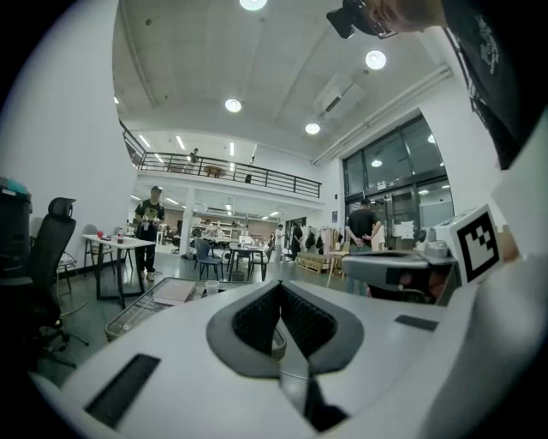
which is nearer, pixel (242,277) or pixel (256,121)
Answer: pixel (242,277)
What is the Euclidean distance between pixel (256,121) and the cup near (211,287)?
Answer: about 19.5 feet
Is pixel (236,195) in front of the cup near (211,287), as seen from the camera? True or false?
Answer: false
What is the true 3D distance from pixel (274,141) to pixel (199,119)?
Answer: about 10.6 feet
